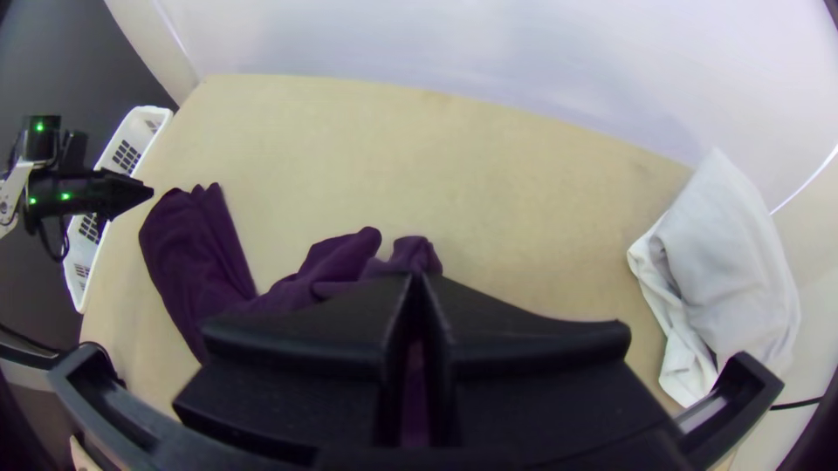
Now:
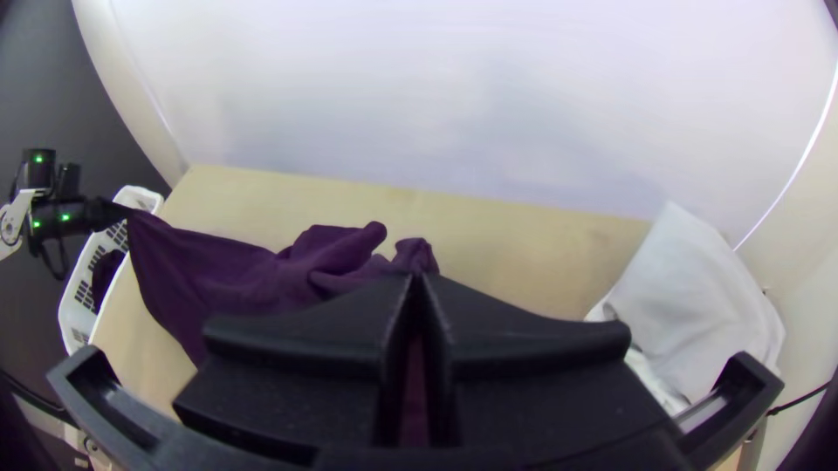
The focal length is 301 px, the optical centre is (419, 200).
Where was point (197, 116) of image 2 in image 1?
[212, 28]
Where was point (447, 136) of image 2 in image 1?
[486, 46]
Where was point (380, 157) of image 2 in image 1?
[410, 64]
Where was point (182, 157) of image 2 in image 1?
[194, 72]
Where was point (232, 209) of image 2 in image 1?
[246, 114]
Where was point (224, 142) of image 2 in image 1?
[240, 53]
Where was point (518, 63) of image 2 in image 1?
out of view
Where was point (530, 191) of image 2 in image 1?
[567, 116]
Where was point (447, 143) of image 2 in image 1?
[486, 53]
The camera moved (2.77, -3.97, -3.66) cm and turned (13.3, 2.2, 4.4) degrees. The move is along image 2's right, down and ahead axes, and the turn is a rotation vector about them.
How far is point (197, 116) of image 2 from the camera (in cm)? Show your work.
In image 1: (212, 28)
Lens distortion: too large to triangulate
Estimated depth ~ 68.3 cm
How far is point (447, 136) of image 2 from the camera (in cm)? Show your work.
In image 1: (486, 46)
Lens distortion: too large to triangulate
Estimated depth ~ 53.2 cm
